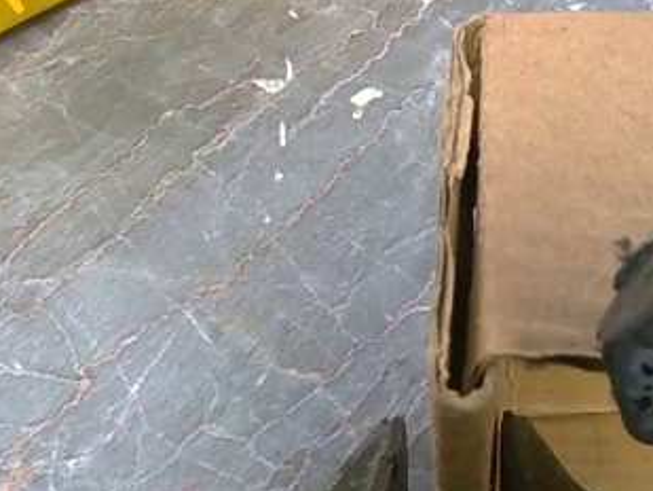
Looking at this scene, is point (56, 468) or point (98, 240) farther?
point (98, 240)

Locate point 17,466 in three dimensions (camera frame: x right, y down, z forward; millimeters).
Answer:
(-61, 45, 174)

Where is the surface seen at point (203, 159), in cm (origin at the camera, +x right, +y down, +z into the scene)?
(-2.9, -2.0, 21.3)

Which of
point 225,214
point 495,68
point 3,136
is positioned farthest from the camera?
point 3,136

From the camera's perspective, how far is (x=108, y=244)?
20.3 cm

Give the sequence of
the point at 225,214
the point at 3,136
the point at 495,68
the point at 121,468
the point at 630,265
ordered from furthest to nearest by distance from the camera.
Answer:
1. the point at 3,136
2. the point at 225,214
3. the point at 121,468
4. the point at 495,68
5. the point at 630,265

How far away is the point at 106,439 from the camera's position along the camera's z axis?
174mm

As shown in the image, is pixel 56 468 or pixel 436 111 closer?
pixel 56 468

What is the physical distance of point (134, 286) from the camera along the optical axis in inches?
7.67

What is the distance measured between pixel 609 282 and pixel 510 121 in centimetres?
2.3

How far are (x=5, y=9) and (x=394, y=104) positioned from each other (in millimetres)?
106

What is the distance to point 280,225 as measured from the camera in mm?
198

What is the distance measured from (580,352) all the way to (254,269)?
0.129 metres

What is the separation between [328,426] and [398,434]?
0.097 ft

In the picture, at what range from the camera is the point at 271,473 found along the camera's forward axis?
164mm

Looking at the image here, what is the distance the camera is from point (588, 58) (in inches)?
3.62

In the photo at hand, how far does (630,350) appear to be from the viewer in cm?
5.7

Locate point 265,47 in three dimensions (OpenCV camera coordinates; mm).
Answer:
(-15, -52, 232)

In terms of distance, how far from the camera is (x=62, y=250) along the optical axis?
8.02 inches

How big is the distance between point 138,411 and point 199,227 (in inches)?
1.83

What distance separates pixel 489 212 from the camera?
80 mm

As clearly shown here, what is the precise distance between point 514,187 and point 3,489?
0.134m

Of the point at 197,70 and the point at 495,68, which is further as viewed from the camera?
the point at 197,70
